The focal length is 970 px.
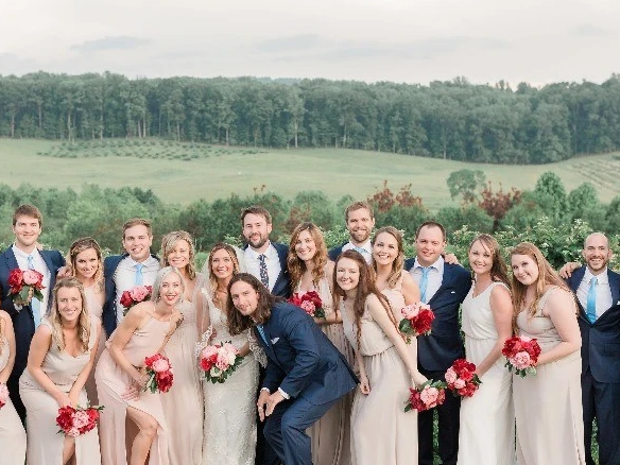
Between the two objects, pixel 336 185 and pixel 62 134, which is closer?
pixel 336 185

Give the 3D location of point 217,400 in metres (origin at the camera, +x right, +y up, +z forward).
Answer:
(-0.84, -1.52, 8.83)

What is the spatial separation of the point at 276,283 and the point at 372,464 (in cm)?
187

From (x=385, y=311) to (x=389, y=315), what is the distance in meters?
0.05

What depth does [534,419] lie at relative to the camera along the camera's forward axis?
28.3 feet

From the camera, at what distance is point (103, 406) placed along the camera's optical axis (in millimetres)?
8450

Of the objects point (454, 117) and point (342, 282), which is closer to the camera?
point (342, 282)

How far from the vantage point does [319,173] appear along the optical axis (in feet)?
216

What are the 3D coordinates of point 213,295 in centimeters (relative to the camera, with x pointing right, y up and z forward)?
(-86, -56, 867)

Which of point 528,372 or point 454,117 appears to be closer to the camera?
point 528,372

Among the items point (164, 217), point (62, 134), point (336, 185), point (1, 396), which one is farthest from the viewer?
point (62, 134)

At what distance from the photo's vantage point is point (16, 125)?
76.5 meters

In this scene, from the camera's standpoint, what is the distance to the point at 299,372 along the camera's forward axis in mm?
8093

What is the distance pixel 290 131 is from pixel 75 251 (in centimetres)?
6151

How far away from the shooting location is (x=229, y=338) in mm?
8578

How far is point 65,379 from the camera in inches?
330

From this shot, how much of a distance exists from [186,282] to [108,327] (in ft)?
2.78

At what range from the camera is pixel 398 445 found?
8461mm

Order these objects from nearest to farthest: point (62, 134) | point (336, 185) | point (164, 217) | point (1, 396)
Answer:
point (1, 396)
point (164, 217)
point (336, 185)
point (62, 134)

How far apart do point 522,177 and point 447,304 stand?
5175cm

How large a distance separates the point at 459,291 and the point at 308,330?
158 centimetres

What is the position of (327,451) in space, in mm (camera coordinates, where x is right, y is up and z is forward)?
(154, -1988, 8943)

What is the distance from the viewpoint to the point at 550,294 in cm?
843
